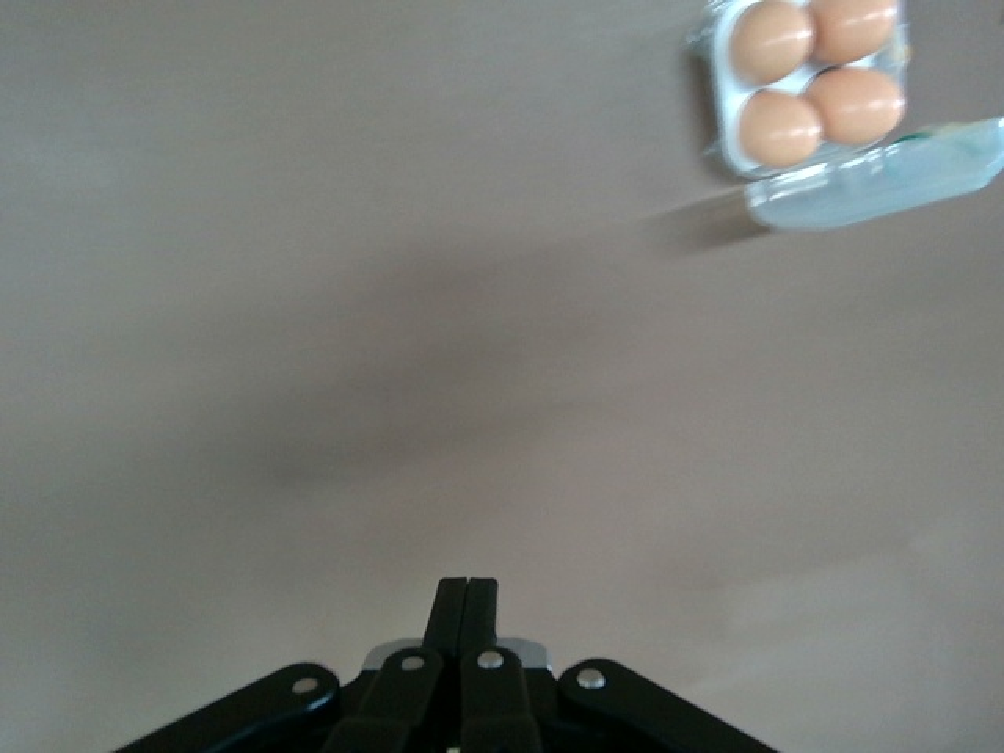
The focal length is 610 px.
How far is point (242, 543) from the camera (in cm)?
51.6
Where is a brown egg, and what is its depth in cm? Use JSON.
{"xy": [858, 102], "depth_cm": 35.2}
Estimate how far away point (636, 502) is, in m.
0.50
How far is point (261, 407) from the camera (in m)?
0.47
